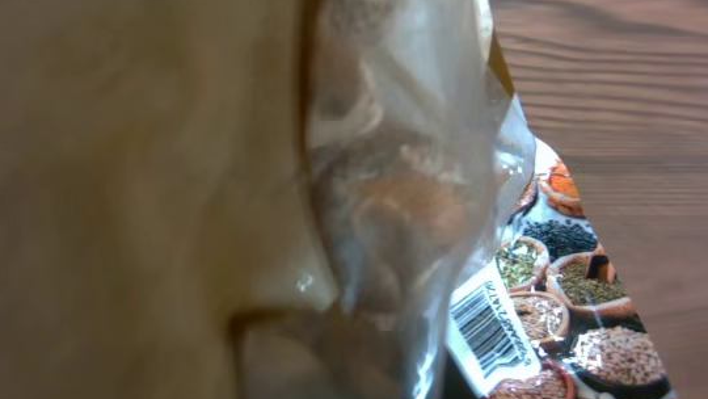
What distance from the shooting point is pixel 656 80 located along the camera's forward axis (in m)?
0.21

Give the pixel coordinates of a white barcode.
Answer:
(493, 331)

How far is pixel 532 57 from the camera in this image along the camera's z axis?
190 millimetres

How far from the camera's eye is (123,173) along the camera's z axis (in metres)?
0.19

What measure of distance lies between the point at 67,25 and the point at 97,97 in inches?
1.21

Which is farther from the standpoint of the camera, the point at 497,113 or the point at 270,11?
the point at 497,113

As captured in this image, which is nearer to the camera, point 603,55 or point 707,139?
point 603,55

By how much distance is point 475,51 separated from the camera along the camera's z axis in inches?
7.27

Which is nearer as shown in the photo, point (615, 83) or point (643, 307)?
point (615, 83)

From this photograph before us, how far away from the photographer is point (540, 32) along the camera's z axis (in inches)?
7.27

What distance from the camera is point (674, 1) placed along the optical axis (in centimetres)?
18.7

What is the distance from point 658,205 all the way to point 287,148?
0.21 m

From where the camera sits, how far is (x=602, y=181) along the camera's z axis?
23.4 cm

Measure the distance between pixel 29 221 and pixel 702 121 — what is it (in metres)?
0.34

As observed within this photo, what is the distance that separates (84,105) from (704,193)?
13.00 inches

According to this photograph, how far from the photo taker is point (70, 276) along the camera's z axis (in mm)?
196

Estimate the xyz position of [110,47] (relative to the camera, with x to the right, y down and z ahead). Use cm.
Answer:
(-10.2, -6.3, 17.1)

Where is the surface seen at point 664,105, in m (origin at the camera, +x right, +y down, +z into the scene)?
(0.153, -0.047, 0.214)
